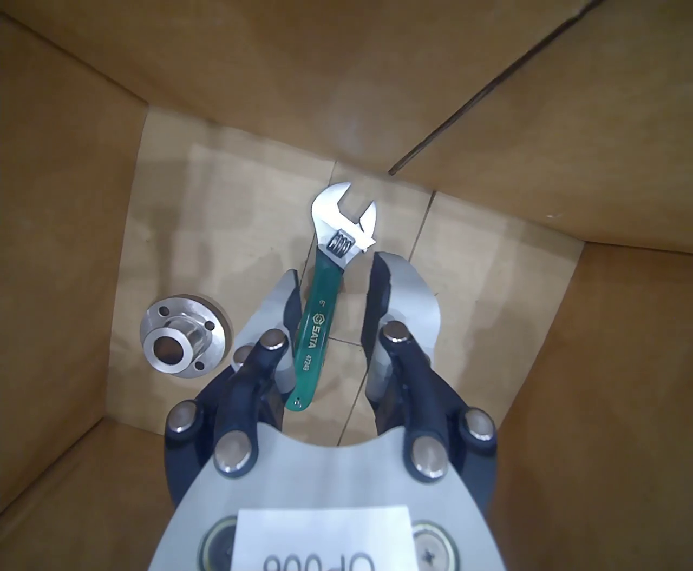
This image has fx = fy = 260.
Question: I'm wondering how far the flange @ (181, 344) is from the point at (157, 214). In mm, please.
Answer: Roughly 89 mm

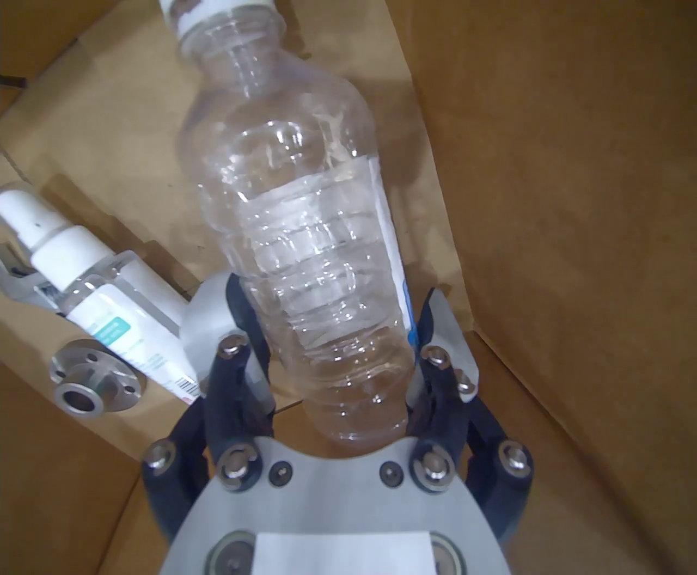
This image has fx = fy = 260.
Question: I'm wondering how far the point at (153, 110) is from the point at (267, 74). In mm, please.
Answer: Roughly 67 mm

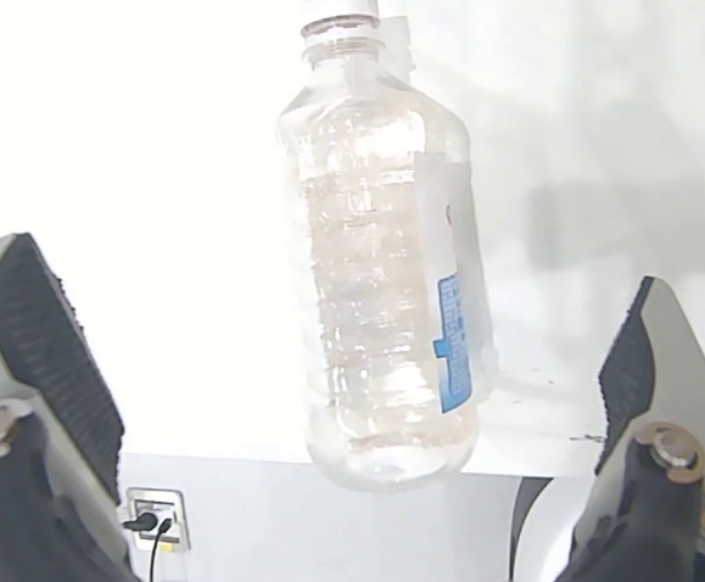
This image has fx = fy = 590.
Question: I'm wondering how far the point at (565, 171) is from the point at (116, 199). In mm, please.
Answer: Roughly 208 mm

